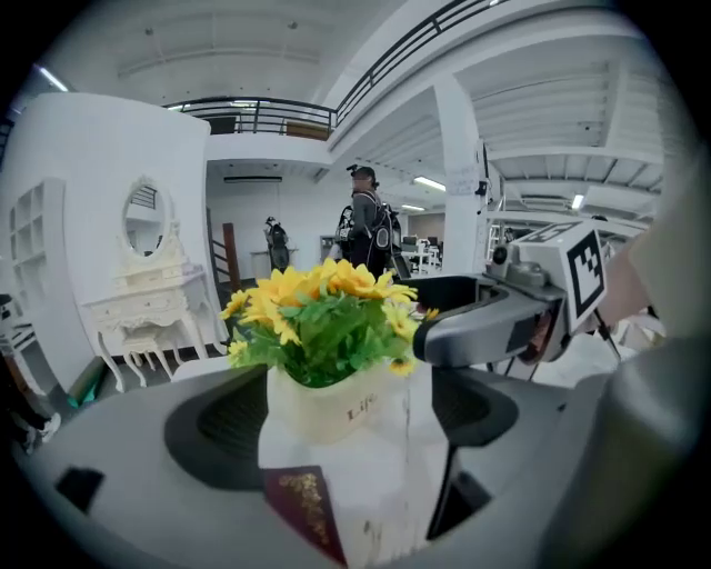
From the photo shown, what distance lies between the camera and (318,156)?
2.60 m

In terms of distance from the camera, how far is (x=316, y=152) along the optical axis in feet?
8.43

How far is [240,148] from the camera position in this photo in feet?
6.32

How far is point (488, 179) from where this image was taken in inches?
33.71

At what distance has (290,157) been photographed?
7.787 feet

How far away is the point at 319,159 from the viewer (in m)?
2.63

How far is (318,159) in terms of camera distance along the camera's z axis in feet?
8.61
